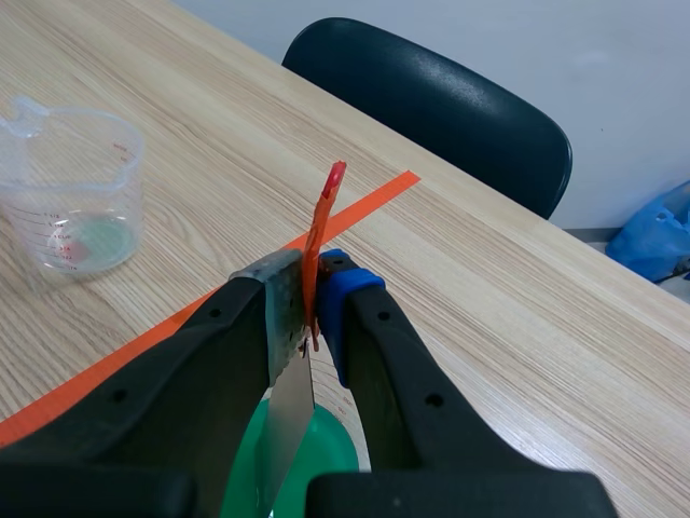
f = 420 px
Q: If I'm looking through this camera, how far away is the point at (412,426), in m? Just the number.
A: 0.061
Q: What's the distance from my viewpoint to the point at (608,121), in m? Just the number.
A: 1.258
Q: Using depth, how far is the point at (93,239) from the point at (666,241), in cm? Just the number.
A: 182.3
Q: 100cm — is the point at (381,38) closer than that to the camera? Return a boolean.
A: true
